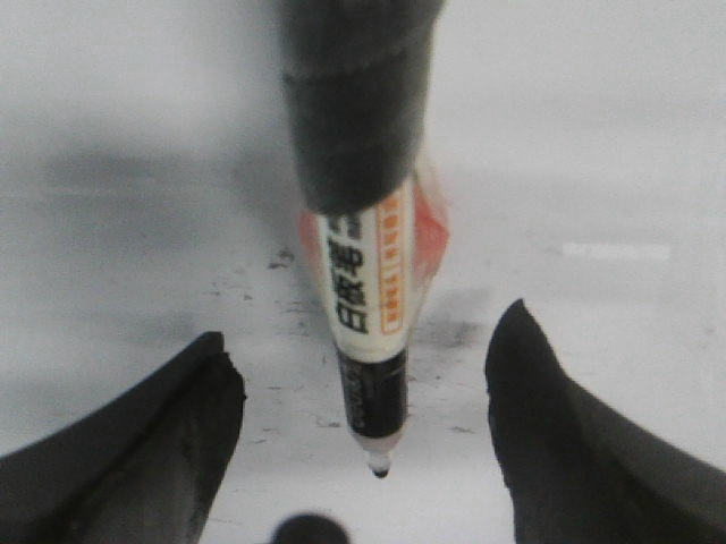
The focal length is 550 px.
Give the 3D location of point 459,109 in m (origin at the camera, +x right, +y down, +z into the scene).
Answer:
(0.017, -0.024, 0.098)

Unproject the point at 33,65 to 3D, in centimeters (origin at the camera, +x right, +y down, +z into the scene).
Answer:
(-5.7, -3.1, 9.7)

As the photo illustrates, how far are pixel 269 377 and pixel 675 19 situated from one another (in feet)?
0.410

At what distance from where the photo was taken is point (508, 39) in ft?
0.291

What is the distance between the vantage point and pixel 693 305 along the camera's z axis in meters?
0.127

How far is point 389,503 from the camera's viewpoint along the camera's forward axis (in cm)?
20.2

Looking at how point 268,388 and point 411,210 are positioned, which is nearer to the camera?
point 411,210

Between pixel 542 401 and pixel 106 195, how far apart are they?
94 mm

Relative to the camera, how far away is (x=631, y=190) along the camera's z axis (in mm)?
107

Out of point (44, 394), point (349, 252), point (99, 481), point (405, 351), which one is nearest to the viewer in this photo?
point (99, 481)

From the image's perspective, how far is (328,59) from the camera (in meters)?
0.075

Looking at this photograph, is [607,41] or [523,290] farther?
[523,290]

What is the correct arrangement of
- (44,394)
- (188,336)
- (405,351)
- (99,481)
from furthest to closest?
(44,394)
(188,336)
(405,351)
(99,481)

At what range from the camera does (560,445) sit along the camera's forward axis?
3.39 inches

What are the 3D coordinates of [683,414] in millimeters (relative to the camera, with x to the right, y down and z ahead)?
(88, 46, 155)

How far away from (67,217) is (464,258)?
86mm

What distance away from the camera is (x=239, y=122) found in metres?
0.102

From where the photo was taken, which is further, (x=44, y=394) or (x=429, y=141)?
(x=44, y=394)

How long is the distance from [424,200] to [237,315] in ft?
0.201

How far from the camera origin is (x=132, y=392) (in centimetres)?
9.0

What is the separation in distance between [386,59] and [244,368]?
10.5 centimetres

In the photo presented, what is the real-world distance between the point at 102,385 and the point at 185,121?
0.323 feet

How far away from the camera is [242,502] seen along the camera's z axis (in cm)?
20.9
